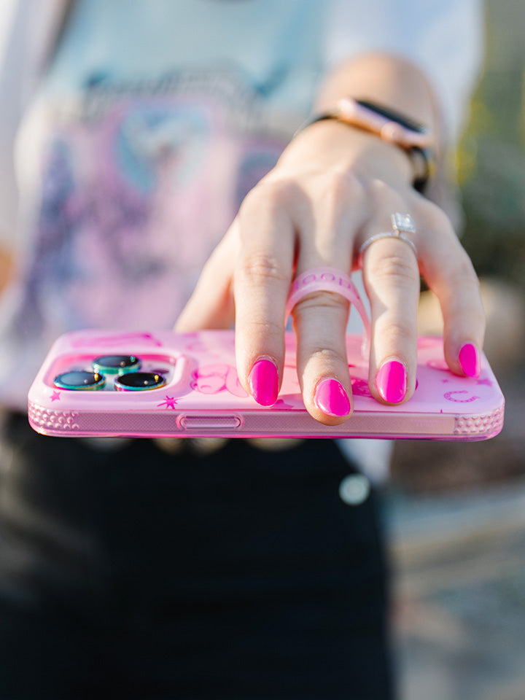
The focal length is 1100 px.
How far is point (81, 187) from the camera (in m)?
0.506
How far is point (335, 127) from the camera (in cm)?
39.3
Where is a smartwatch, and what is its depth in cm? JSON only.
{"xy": [386, 132], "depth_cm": 38.9}
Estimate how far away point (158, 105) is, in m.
0.497
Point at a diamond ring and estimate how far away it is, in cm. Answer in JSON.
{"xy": [396, 232], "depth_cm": 34.7}
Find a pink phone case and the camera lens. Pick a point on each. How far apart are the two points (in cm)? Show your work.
Pink phone case: pixel (229, 403), depth ≈ 34.6 cm
Camera lens: pixel (79, 380), depth ≈ 35.6 cm
Gap in the image plane ≈ 4.9 cm
Depth gap = 35.6 - 34.6 = 1.0 cm
Total distance = √(gap in the image plane² + depth gap²) = √(4.9² + 1.0²) = 5.0 cm
